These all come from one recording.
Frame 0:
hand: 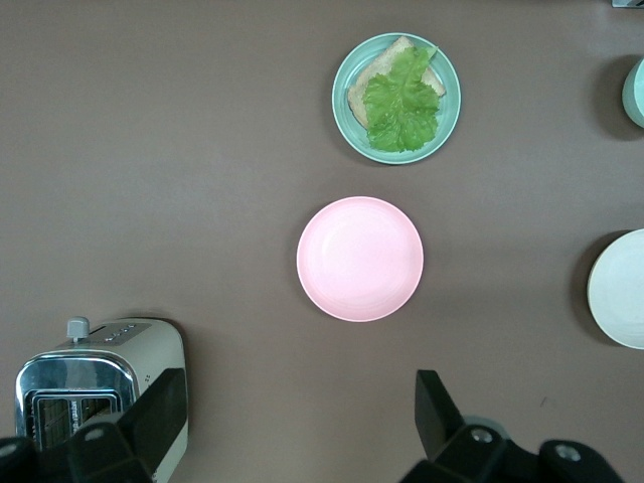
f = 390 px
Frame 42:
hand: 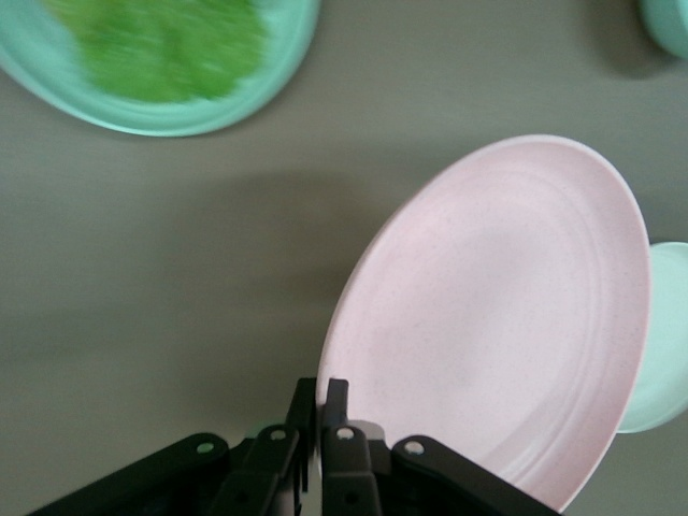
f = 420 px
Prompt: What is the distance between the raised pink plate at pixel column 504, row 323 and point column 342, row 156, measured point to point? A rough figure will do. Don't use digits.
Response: Eighteen centimetres

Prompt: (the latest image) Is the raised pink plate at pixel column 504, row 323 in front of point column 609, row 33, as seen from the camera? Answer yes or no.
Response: Yes

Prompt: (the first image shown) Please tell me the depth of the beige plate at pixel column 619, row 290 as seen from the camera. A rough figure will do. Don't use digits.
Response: Sixty-four centimetres

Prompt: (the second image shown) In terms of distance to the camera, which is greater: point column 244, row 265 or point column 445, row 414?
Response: Point column 244, row 265

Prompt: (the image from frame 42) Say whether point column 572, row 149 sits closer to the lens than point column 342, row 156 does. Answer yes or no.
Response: Yes

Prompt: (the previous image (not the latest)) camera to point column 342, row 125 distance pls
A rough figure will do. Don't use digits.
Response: Sixty-one centimetres

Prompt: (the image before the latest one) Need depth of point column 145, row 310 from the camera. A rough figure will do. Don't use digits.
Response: Sixty-four centimetres

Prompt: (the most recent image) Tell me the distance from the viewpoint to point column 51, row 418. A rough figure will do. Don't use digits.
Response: Thirty-one centimetres

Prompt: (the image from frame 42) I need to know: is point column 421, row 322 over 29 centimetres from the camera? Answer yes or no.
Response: No

